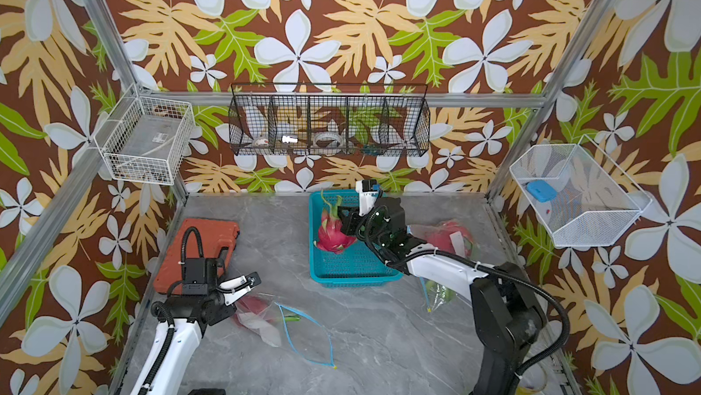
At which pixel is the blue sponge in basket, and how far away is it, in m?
(539, 188), 0.875 m
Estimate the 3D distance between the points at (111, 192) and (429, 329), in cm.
93.6
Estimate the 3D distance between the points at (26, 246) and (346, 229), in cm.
63.7
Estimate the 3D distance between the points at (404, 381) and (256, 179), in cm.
83.3
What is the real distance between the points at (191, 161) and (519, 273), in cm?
104.2
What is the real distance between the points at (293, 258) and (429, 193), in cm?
60.5
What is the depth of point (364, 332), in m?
0.905
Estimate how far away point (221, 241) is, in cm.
102.9
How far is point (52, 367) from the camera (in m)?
0.656
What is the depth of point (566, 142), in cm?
88.5
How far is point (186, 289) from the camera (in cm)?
62.2
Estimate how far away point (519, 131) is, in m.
1.043
